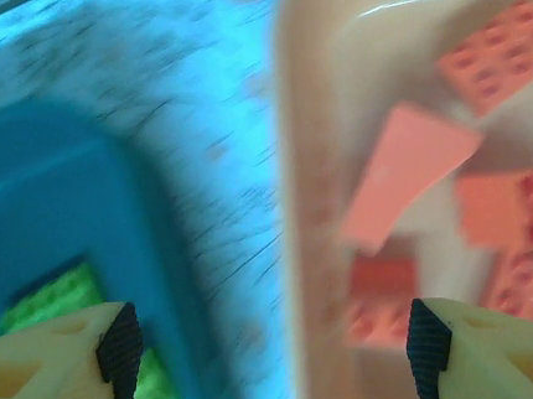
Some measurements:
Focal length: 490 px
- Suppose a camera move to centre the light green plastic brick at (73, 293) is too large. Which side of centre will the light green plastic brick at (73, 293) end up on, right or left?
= right
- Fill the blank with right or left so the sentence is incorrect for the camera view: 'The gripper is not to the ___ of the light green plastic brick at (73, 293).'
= right
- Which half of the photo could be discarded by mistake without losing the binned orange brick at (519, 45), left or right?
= left
